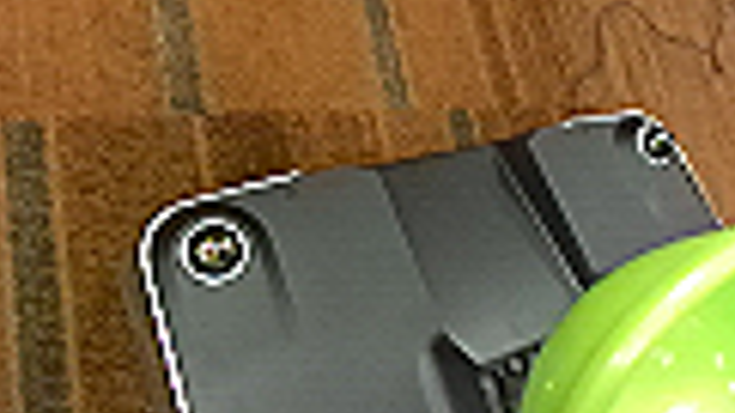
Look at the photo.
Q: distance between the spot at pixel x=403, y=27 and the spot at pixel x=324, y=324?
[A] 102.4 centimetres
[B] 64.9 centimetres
[B] 64.9 centimetres
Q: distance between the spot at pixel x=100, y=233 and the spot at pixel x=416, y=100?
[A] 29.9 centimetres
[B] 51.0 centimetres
[B] 51.0 centimetres
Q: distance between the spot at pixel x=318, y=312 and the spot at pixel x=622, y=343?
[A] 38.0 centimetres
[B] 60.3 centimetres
[A] 38.0 centimetres
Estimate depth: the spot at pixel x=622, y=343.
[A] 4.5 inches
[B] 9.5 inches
[A] 4.5 inches
